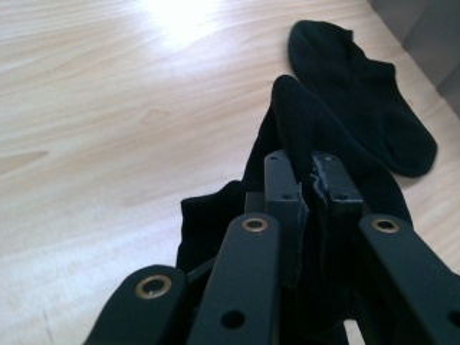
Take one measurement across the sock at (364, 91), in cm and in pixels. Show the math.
True size: about 17.2 cm
Edge pixels: (298, 22), (431, 162)
Size in the image = sqrt((431 - 298)^2 + (162 - 22)^2) = 193 px
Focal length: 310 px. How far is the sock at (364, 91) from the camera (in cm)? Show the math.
Depth = focal length * true size / size in the image = 310 * 17.2 / 193 = 27.6 cm
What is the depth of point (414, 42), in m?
0.304
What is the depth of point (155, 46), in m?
0.259
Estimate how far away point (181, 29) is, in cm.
27.2
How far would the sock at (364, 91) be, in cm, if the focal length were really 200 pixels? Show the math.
Depth = focal length * true size / size in the image = 200 * 17.2 / 193 = 17.8 cm
